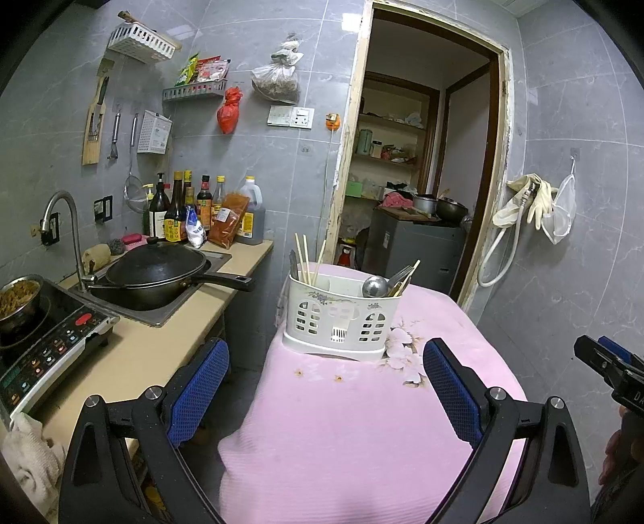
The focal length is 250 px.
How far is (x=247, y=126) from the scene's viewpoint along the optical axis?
2.673 feet

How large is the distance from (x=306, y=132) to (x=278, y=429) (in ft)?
3.015

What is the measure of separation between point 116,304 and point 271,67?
89.6cm

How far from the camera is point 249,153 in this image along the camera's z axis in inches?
33.76

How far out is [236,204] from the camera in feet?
2.719

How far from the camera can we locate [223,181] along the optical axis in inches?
34.48

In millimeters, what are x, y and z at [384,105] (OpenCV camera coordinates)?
(572, -1546, 1868)

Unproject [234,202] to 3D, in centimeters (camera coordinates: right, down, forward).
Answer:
(-32.5, -25.2, 83.4)

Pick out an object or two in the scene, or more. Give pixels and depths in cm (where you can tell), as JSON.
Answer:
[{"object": "induction cooker", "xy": [44, 342]}, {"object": "pink cloth-covered table", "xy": [362, 435], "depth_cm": 26.5}, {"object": "open doorway", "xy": [418, 161], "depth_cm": 200.7}, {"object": "metal ladle bowl", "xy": [375, 286], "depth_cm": 37.9}, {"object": "black wok", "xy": [155, 265], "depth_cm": 52.3}, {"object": "counter", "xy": [162, 351], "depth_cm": 33.2}]

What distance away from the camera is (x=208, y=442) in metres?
0.739

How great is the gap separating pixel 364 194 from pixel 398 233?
925 mm

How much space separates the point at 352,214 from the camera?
84.65 inches

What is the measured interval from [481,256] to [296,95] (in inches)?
41.45

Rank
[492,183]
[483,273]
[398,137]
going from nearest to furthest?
[492,183] → [483,273] → [398,137]

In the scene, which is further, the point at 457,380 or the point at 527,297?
the point at 527,297

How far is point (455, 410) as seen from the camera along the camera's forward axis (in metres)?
0.072

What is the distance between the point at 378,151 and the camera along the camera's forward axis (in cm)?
201.6

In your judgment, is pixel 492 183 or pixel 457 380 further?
pixel 492 183
